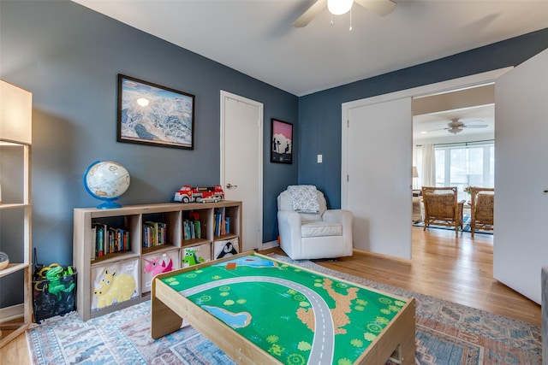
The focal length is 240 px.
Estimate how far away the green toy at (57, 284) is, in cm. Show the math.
Edges: (56, 264), (56, 295)
True size: about 21.9 cm
Size in the image = 295 - 264 = 31 px
Distance from the camera = focal length * true size / size in the image = 240 * 21.9 / 31 = 169.5 cm
